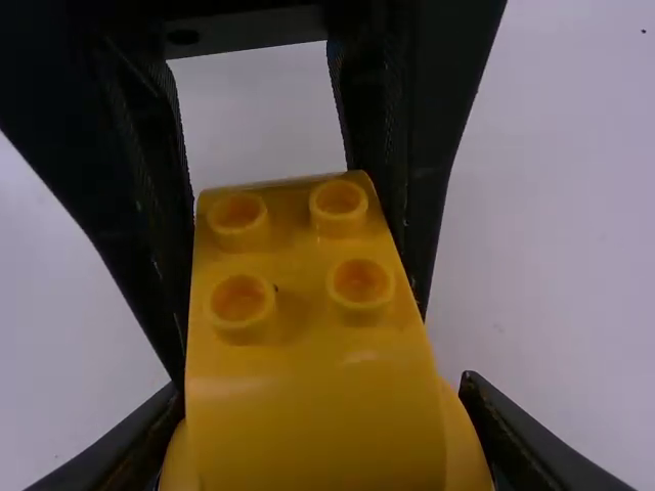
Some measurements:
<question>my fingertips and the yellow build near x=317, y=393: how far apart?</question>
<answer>4 centimetres</answer>
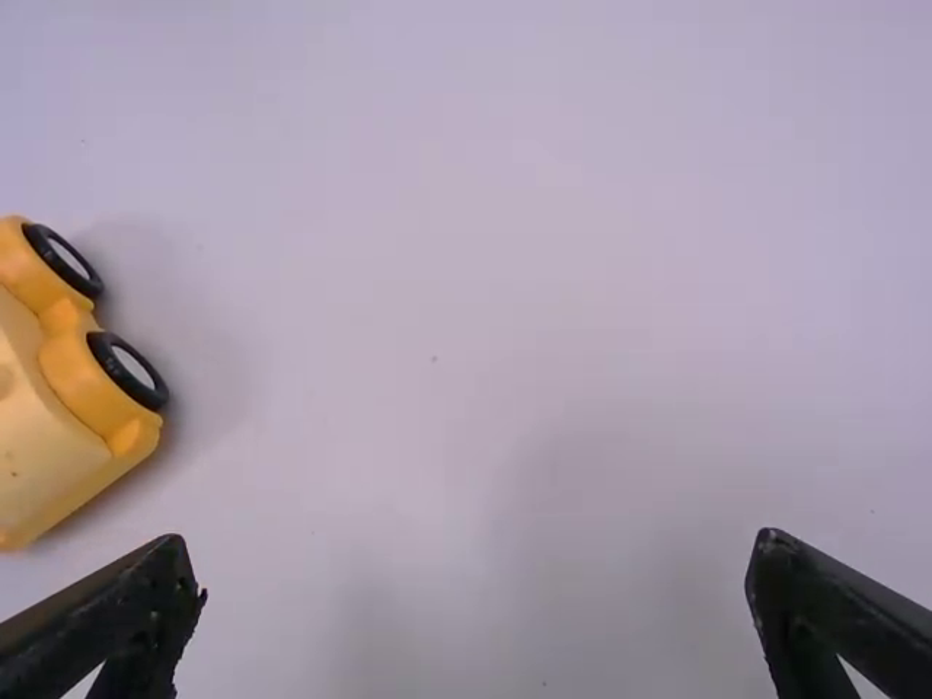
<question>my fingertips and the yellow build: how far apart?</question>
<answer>11 centimetres</answer>
